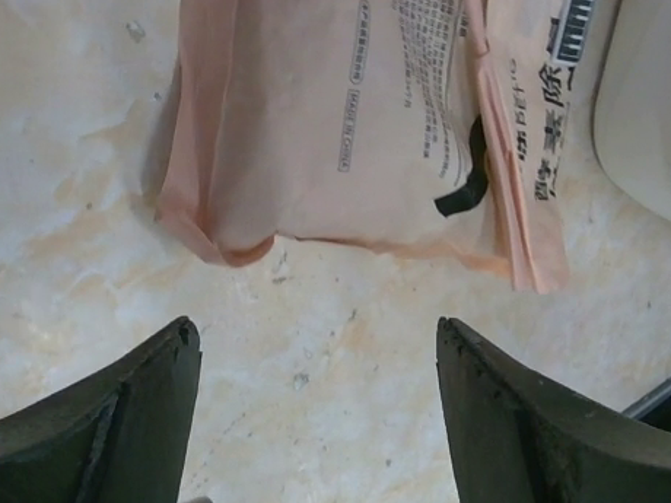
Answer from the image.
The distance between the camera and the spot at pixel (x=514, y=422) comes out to 0.091 m.
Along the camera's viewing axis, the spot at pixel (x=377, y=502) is 0.337 m out.
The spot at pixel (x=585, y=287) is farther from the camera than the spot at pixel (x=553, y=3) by 0.104 m.
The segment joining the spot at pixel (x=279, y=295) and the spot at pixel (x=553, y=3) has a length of 0.207 m.
